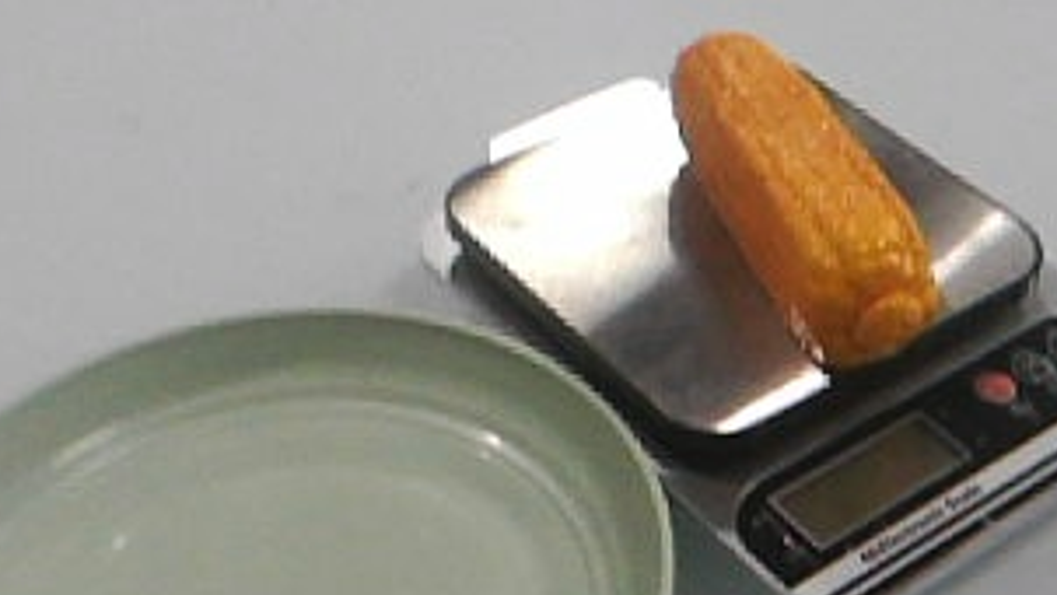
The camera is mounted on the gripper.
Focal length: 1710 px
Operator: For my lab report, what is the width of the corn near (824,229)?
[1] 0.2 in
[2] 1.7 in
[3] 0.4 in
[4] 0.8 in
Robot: 2
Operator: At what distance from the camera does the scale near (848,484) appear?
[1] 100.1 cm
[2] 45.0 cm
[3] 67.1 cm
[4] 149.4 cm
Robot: 2
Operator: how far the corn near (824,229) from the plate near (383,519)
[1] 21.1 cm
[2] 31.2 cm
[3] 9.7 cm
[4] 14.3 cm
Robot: 4
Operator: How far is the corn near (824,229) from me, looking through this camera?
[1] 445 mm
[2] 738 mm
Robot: 1
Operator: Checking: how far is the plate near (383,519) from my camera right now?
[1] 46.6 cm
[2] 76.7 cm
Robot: 1
